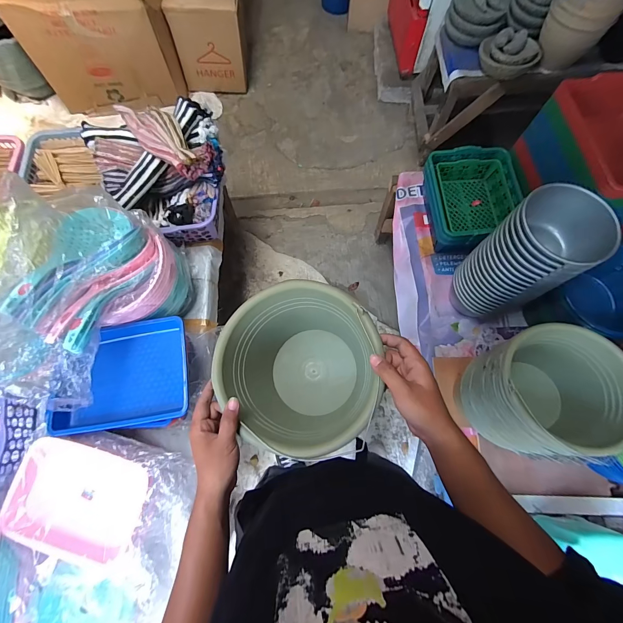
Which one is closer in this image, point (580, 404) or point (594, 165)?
point (580, 404)

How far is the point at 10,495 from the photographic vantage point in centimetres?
67.8

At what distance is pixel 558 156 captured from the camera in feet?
3.01

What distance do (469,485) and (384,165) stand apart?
172.3 cm

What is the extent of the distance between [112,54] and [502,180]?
1.80 metres

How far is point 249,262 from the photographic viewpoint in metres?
1.54

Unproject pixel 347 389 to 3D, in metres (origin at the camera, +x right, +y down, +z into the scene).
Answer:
(0.068, 0.147, 0.587)

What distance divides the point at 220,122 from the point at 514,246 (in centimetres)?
169.1

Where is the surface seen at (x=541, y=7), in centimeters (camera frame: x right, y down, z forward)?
(89.3, -118.3, 123.9)

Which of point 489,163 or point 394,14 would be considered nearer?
point 489,163

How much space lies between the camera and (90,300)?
708 millimetres

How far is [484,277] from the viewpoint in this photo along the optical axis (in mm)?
850

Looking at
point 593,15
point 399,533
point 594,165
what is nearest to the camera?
point 399,533

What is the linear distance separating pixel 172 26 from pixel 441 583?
215.4 centimetres

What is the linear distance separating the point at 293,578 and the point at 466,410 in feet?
2.03

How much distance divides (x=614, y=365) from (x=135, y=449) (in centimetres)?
106.5

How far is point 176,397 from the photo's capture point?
0.81 m

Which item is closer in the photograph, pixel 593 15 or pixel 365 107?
pixel 593 15

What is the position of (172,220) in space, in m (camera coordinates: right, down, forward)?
(-0.439, -0.287, 0.974)

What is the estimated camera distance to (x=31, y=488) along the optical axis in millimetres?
699

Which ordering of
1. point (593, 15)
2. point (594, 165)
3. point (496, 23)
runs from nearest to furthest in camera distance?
point (594, 165) → point (593, 15) → point (496, 23)

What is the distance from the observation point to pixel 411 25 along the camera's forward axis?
1531 millimetres

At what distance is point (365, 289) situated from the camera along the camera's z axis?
1536mm
